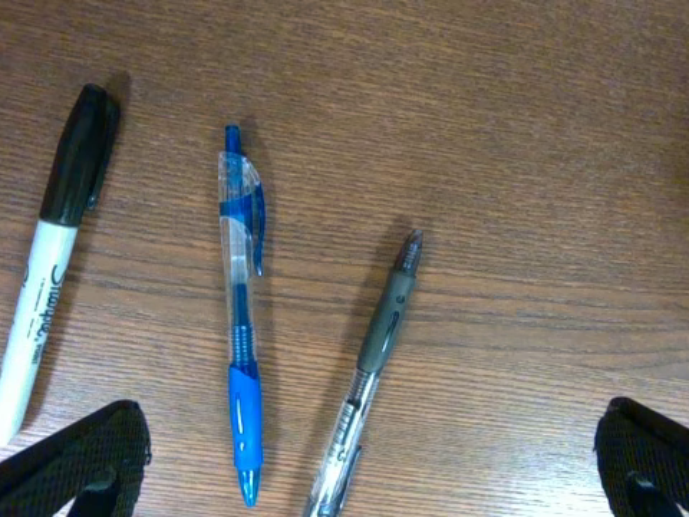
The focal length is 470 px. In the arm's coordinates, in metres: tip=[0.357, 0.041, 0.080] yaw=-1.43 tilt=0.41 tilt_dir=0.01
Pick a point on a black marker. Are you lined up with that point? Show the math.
Black marker: at (53, 266)
Going straight down, the gripper lands at: (365, 337)
Offset right in the picture ≈ -0.110 m
Offset up in the picture ≈ 0.026 m
Picture right, in the arm's axes = (cos(yaw), sin(yaw)) = (cos(-1.43), sin(-1.43)) = (0.140, -0.990)
Picture up, in the arm's axes = (-sin(yaw), cos(yaw)) = (0.990, 0.140)
Move = offset right · picture right + offset up · picture up = -0.110 · (0.140, -0.990) + 0.026 · (0.990, 0.140) = (0.010, 0.113) m
New position = tip + move = (0.357, 0.041) + (0.010, 0.113) = (0.367, 0.154) m
Distance to move = √(0.010² + 0.113²) = 0.113 m
Lined up (within 0.02 m)? 0.113 ≥ 0.02, so no
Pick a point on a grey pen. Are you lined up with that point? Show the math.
Grey pen: at (372, 361)
Going straight down, the gripper lands at: (365, 337)
Offset right in the picture ≈ 0.003 m
Offset up in the picture ≈ -0.009 m
Picture right, in the arm's axes = (cos(yaw), sin(yaw)) = (cos(-1.43), sin(-1.43)) = (0.140, -0.990)
Picture up, in the arm's axes = (-sin(yaw), cos(yaw)) = (0.990, 0.140)
Move = offset right · picture right + offset up · picture up = 0.003 · (0.140, -0.990) + (-0.009) · (0.990, 0.140) = (-0.008, -0.004) m
New position = tip + move = (0.357, 0.041) + (-0.008, -0.004) = (0.349, 0.037) m
Distance to move = √((-0.008)² + (-0.004)²) = 0.009 m
Lined up (within 0.02 m)? 0.009 < 0.02, so yes
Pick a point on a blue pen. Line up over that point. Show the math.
Blue pen: at (243, 316)
Going straight down, the gripper lands at: (365, 337)
Offset right in the picture ≈ -0.045 m
Offset up in the picture ≈ 0.007 m
Picture right, in the arm's axes = (cos(yaw), sin(yaw)) = (cos(-1.43), sin(-1.43)) = (0.140, -0.990)
Picture up, in the arm's axes = (-sin(yaw), cos(yaw)) = (0.990, 0.140)
Move = offset right · picture right + offset up · picture up = -0.045 · (0.140, -0.990) + 0.007 · (0.990, 0.140) = (0.001, 0.046) m
New position = tip + move = (0.357, 0.041) + (0.001, 0.046) = (0.358, 0.087) m
Distance to move = √(0.001² + 0.046²) = 0.046 m
Already lined up (within 0.02 m)? 0.046 ≥ 0.02, so no
